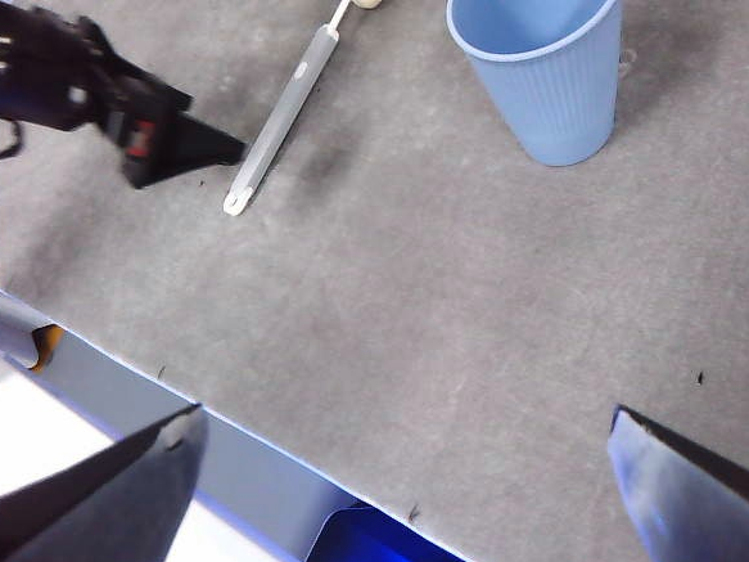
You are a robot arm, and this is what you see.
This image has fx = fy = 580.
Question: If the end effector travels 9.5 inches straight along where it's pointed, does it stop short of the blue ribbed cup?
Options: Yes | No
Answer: No

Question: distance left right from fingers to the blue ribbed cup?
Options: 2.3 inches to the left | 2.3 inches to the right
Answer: 2.3 inches to the right

